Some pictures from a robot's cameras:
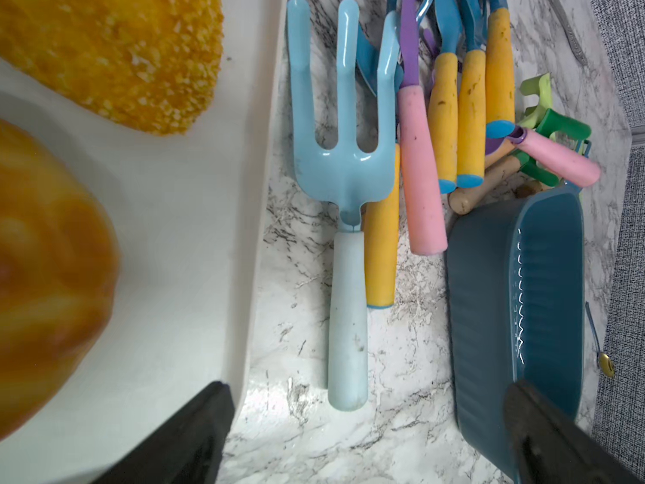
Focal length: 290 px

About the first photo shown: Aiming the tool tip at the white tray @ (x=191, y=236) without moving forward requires 7.9 centimetres to the left and 2.6 centimetres up.
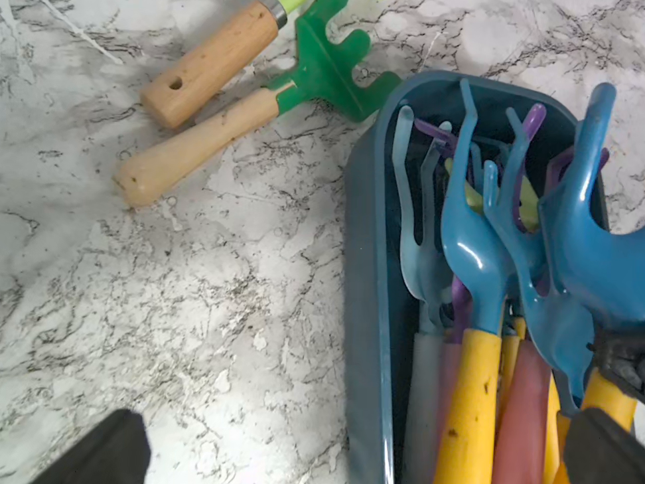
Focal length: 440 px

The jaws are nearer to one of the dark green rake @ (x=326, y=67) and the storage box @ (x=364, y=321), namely the storage box.
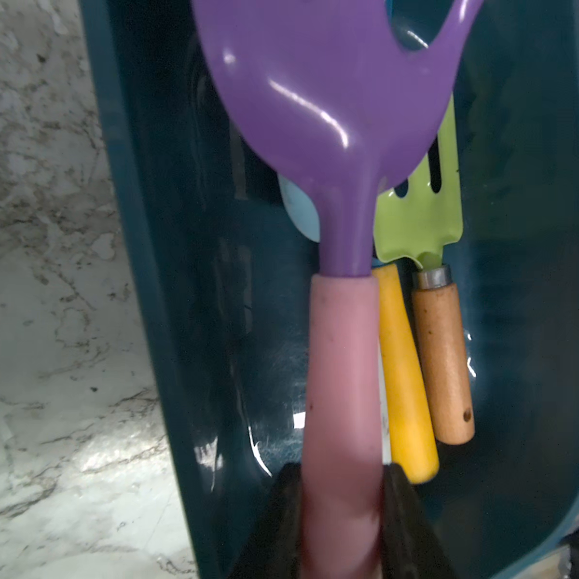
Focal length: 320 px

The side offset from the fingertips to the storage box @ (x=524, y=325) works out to 9.3 centimetres to the right.
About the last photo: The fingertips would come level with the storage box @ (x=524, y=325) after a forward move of 7.4 centimetres.
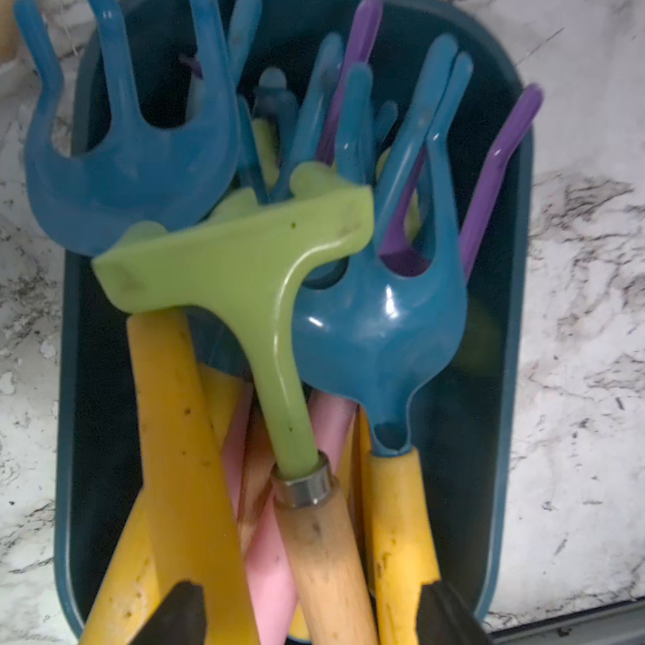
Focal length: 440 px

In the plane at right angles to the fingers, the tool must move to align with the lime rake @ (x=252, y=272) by 1.3 centimetres to the left and 5.4 centimetres up.
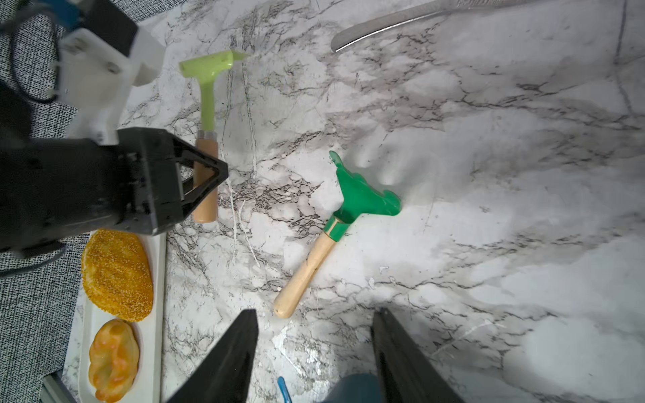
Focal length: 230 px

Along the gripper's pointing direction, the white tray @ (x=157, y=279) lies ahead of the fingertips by 18.4 centimetres.
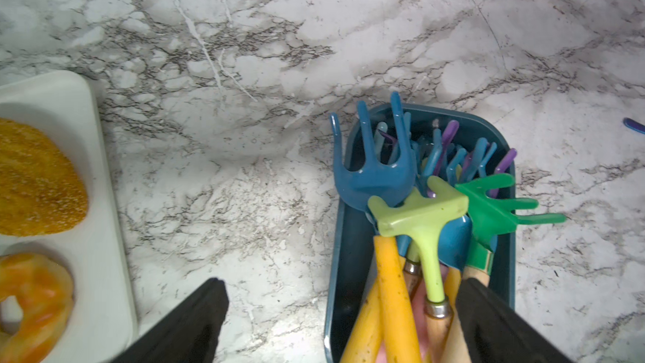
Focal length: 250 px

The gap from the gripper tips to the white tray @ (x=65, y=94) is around 37.6 centimetres.
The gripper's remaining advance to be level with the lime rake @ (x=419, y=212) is 8.1 centimetres.
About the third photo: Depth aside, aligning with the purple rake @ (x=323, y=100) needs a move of 0.2 centimetres to the left and 9.2 centimetres up.
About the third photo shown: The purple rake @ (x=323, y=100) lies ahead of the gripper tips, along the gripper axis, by 1.8 centimetres.
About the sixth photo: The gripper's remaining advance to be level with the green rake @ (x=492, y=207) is 9.1 centimetres.
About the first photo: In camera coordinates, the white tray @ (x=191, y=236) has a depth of 13.3 centimetres.
